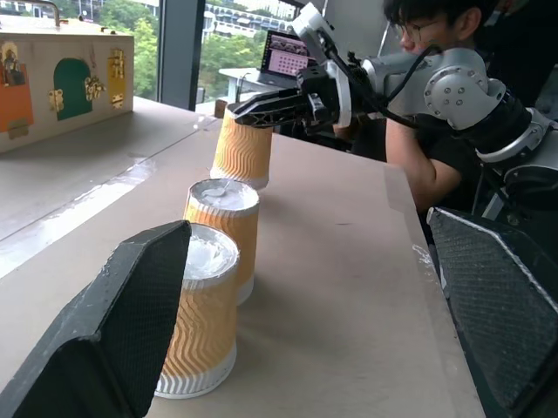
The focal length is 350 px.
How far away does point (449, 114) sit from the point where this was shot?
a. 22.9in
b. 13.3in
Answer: b
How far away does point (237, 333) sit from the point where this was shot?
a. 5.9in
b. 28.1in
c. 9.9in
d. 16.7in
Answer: c
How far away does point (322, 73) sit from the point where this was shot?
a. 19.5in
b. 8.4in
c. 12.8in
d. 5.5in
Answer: c
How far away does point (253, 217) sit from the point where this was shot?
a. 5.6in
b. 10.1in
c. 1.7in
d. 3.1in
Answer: b
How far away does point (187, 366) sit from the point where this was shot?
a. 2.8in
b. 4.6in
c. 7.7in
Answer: c
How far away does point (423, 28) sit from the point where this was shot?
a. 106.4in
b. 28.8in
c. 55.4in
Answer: b
